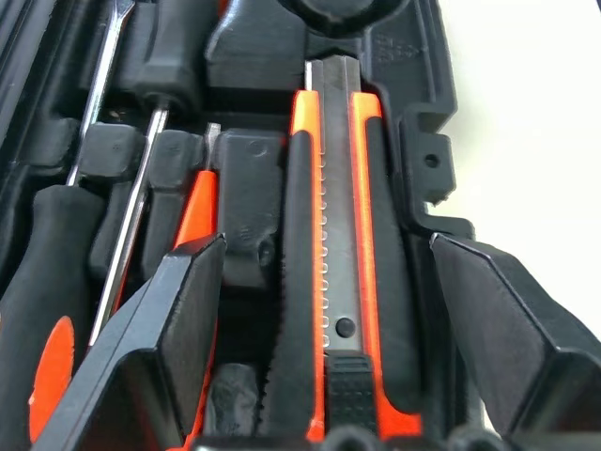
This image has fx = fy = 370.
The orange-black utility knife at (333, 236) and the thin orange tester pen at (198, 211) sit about 4 centimetres from each other.
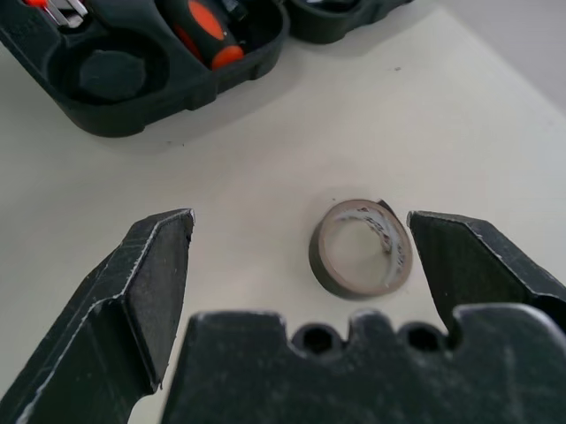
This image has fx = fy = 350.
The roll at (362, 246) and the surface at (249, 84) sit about 12 centimetres from each other.
